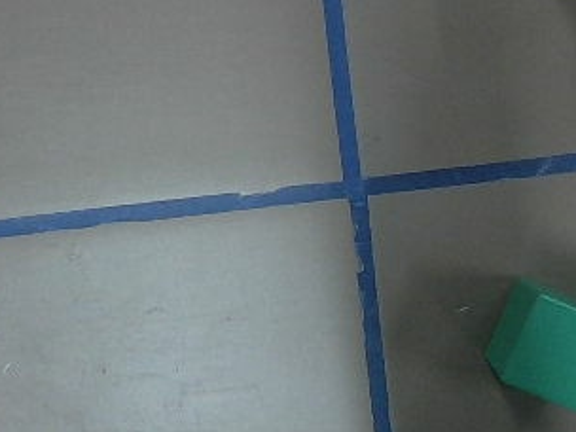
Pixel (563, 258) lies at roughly four hundred seventy-eight millimetres from the camera.
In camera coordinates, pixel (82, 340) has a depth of four hundred eighty-nine millimetres.
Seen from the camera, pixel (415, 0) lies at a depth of four hundred sixty-four millimetres.
